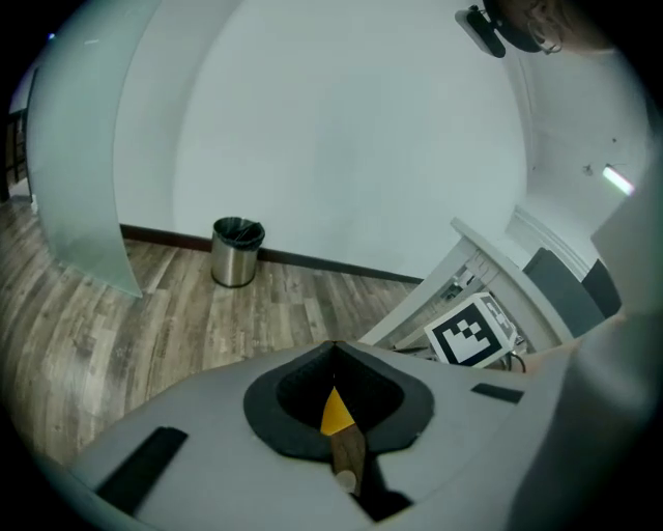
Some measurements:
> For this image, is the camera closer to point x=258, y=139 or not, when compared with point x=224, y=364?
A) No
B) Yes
A
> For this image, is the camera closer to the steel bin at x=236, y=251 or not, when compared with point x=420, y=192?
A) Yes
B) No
A
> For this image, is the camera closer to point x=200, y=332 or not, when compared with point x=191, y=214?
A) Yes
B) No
A
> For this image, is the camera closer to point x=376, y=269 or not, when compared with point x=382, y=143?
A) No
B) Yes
A
